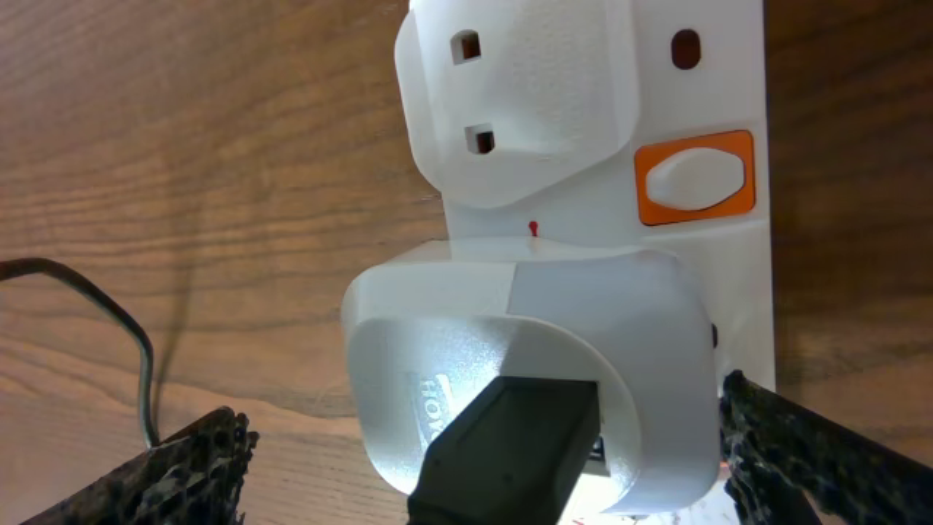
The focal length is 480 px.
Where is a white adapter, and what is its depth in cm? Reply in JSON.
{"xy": [585, 101], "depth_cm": 8.8}
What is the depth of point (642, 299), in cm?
7.1
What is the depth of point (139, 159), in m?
0.19
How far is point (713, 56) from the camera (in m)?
0.08
